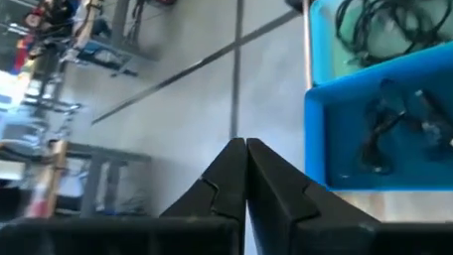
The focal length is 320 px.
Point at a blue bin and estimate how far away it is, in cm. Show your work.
Location: (436, 71)
Opposite edges: (398, 59), (398, 190)
Apparent size = 190 - 59 = 131 px
Actual size ≈ 20.0 cm
Depth = focal length * actual size / apparent size = 320 * 20.0 / 131 = 48.9 cm
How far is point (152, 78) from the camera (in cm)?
380.2
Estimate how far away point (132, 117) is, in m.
3.962
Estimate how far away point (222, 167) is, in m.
0.081
